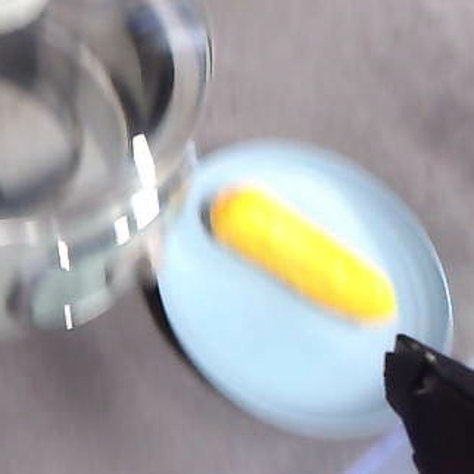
**Question:** Can I get the width of the yellow corn near column 252, row 223 in millimeters?
**Answer:** 42 millimetres

**Question:** Check the length of the yellow corn near column 252, row 223. I need it in millimeters.
**Answer:** 134 millimetres

**Question:** Please tell me the depth of the yellow corn near column 252, row 223 as seen from the camera. I need it in millimeters.
**Answer:** 423 millimetres

